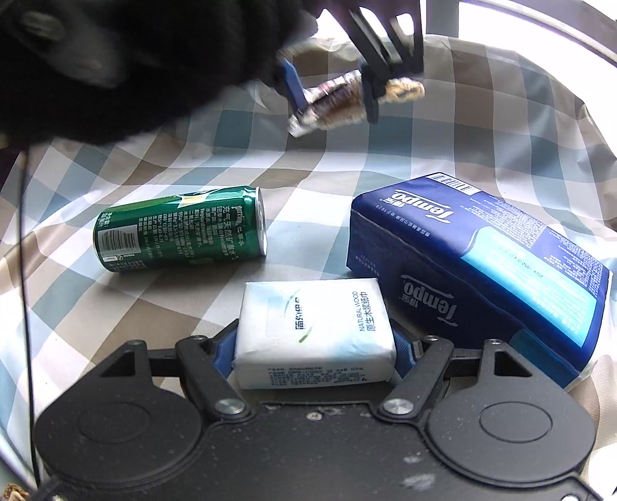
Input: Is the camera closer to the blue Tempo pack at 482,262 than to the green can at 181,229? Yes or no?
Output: yes
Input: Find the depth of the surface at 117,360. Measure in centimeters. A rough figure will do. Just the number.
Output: 7
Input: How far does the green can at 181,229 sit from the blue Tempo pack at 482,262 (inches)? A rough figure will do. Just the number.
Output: 7
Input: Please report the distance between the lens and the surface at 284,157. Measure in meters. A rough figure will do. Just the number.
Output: 0.40
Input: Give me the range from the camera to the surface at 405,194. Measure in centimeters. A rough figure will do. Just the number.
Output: 17
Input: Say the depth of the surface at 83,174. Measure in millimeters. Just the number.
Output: 362
